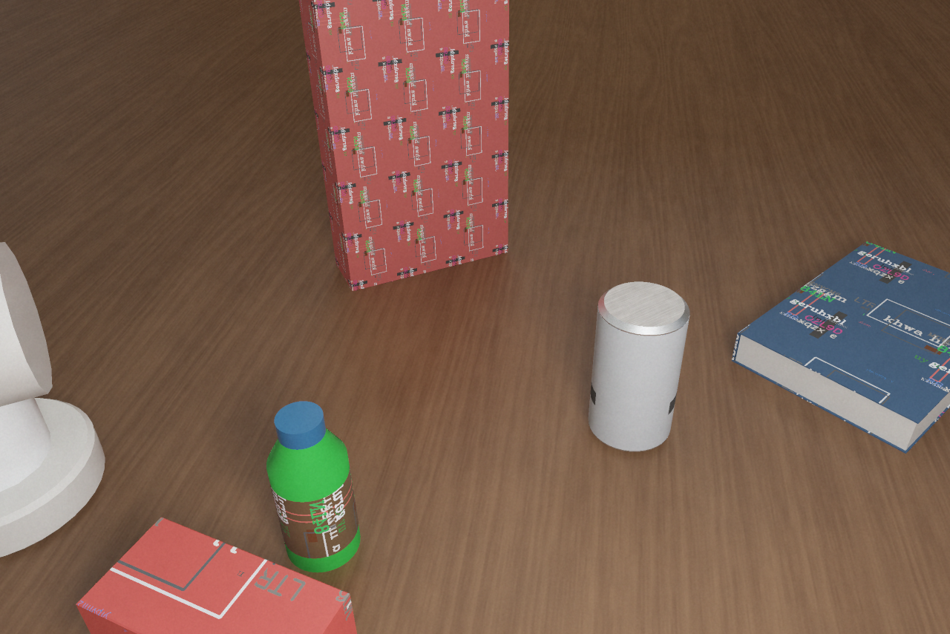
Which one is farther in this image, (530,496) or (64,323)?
(64,323)

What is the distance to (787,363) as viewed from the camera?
67.3cm

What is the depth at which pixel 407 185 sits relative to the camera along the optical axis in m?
0.781

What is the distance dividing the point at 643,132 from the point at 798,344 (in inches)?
21.50

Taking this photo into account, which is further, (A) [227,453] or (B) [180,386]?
(B) [180,386]

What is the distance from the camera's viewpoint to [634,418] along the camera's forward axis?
60.1 cm

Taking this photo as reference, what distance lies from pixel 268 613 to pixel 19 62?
1414mm

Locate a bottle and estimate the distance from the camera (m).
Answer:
(312, 490), 0.495 m

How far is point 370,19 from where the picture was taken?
68.1 cm

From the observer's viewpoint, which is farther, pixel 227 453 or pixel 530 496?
pixel 227 453

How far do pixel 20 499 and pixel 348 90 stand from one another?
1.361 ft

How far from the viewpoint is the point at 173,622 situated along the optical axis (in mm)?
421

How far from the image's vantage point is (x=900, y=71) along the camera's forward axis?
1.331 m

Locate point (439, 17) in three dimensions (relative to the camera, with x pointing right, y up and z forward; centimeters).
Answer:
(-3.2, 26.5, 70.4)

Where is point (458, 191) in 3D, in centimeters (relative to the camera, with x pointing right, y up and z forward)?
(-1.7, 12.7, 80.9)

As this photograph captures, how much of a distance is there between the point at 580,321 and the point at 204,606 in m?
0.448

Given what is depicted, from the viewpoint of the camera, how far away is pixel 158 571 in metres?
0.448

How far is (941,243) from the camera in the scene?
877mm

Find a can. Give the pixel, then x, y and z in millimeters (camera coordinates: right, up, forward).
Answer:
(637,364), at (116, -34, 571)
